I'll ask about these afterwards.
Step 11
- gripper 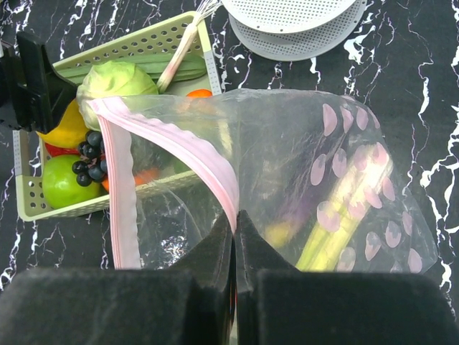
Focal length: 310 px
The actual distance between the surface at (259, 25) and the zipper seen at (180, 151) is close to 31.8 cm.
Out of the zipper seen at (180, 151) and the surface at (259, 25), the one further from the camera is the surface at (259, 25).
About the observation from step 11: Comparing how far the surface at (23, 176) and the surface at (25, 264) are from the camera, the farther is the surface at (25, 264).
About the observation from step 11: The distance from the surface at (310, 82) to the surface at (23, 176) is 40.6 cm.
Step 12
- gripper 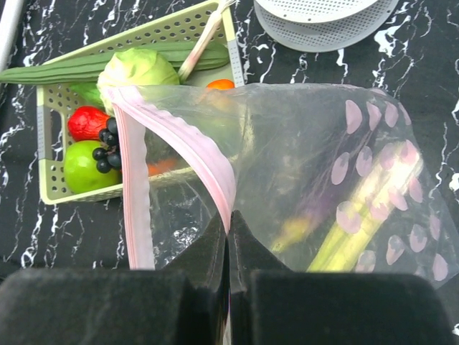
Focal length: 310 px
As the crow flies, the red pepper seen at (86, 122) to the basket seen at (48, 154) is 6.7 cm.
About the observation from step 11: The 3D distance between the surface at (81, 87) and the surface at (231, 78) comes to 20.1 cm.
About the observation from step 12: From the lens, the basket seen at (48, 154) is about 42.9 cm away.
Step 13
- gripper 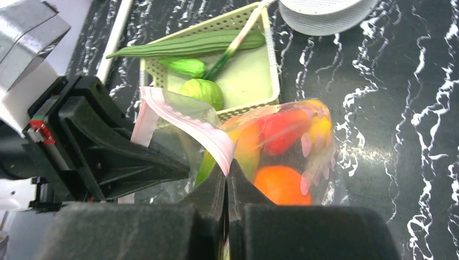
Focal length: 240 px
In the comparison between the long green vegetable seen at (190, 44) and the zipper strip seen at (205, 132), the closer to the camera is the zipper strip.
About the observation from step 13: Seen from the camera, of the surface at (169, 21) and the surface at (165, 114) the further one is the surface at (169, 21).
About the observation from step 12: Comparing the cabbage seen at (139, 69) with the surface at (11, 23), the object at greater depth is the surface at (11, 23).
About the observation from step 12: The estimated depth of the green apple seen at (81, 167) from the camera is 40.4 cm.
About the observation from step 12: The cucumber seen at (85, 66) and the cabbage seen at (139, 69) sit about 12.0 cm from each other.
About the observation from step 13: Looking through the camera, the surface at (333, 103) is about 43.8 cm away.
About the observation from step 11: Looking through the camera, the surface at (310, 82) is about 42.3 cm away.
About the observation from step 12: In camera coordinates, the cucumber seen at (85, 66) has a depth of 42.6 cm.
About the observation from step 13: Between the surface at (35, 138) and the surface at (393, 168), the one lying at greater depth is the surface at (393, 168).
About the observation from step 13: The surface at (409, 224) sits 35.7 cm from the camera.
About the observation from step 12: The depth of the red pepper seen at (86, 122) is 44.9 cm.
